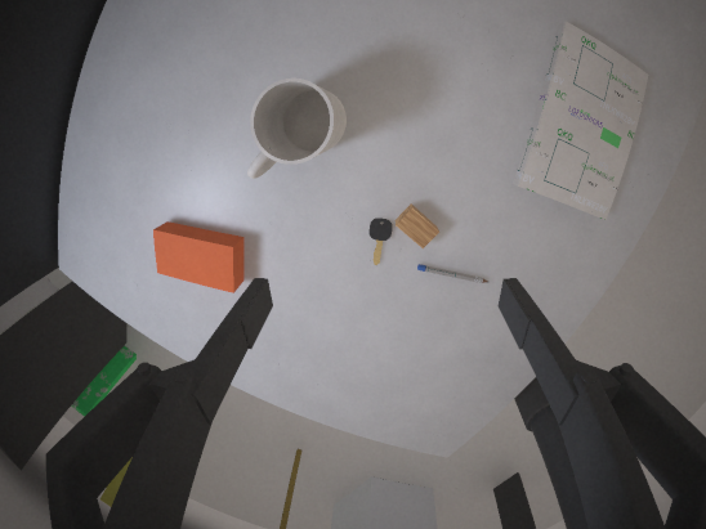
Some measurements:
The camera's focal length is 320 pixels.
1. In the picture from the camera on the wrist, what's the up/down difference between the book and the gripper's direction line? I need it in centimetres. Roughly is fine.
8 cm up
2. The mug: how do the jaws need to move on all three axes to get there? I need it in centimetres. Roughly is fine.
9 cm left / 6 cm up / 21 cm forward
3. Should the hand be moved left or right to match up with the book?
right
